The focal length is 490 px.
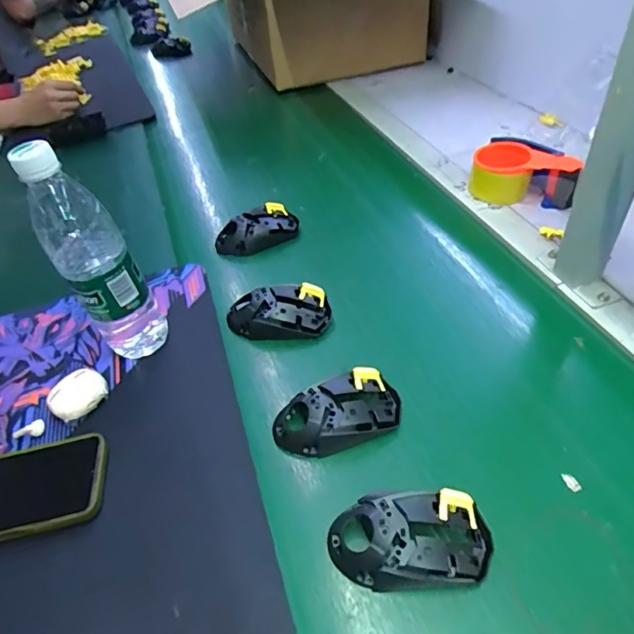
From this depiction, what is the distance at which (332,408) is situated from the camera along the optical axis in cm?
43.5

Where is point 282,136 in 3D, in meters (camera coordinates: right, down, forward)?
(-0.068, -0.355, 0.957)

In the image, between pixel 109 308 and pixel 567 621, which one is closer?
pixel 567 621

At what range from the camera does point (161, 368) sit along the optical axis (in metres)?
0.518

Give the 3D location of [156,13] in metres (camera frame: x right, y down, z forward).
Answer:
(-0.561, -1.061, 1.703)

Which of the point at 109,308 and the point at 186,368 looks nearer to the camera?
the point at 109,308

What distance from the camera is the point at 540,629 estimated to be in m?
0.329

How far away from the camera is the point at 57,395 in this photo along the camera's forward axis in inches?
18.56

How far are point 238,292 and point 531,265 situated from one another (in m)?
0.359

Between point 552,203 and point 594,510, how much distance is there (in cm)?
45.1

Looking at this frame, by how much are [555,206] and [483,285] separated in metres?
0.212

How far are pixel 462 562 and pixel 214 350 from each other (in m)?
0.323

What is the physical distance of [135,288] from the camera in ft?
1.537

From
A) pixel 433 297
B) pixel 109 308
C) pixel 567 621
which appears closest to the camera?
pixel 567 621

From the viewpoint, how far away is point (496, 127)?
35.27 inches

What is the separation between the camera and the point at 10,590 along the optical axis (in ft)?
1.210

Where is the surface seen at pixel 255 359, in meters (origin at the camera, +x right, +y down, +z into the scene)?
(-0.067, 0.046, 0.526)

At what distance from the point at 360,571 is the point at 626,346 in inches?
13.91

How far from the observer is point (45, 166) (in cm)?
37.7

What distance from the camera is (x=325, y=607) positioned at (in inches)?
13.60

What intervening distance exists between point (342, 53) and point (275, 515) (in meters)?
1.092

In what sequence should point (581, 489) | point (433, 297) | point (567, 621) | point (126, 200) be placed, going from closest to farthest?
point (567, 621) < point (581, 489) < point (433, 297) < point (126, 200)
